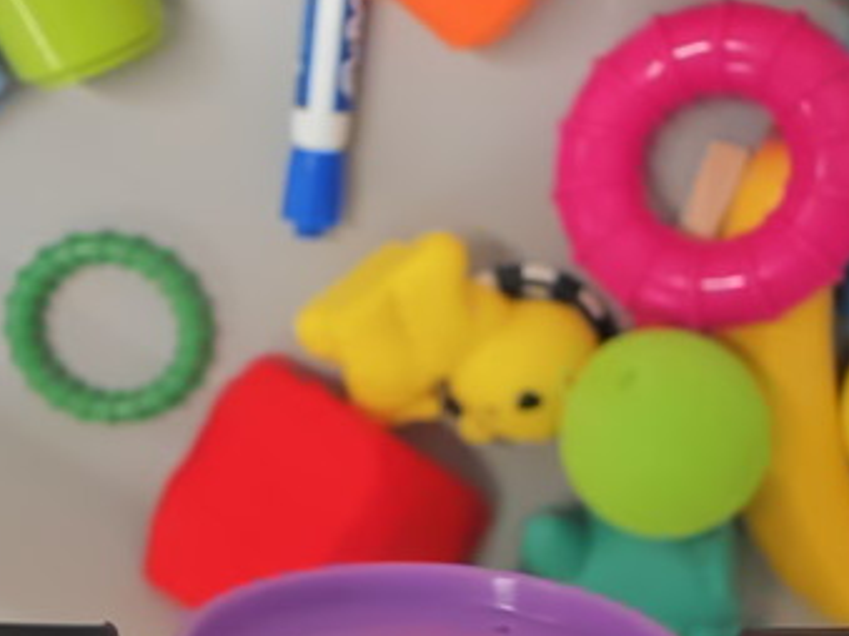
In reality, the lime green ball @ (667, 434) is six centimetres wide.
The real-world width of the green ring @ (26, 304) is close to six centimetres.
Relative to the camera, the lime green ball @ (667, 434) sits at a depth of thirty-five centimetres.
